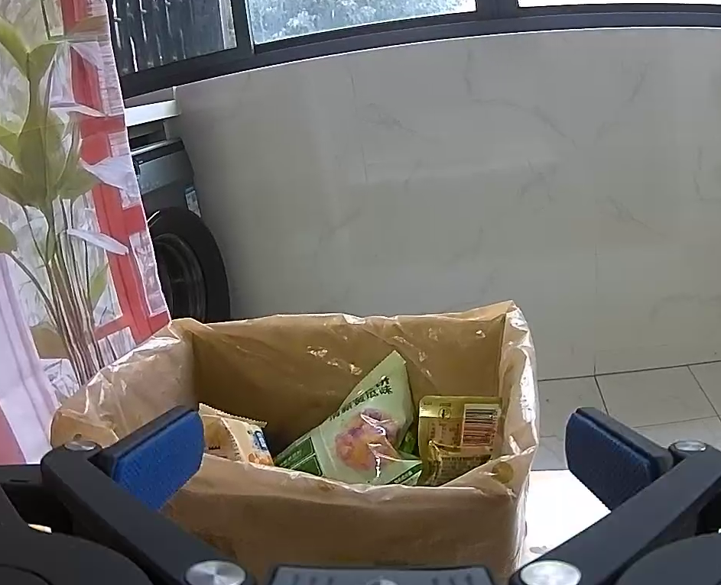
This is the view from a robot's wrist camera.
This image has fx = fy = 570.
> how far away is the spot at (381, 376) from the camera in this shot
0.45 meters.
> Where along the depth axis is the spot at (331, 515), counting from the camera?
0.27 meters.
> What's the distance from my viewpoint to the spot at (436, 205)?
1.49 meters.
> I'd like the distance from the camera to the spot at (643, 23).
1.30 meters.
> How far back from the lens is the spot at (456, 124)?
1.40 meters.
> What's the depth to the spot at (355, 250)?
1.57 meters.
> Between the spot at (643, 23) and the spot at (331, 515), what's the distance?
1.55 meters.
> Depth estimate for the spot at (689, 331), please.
1.48 meters.
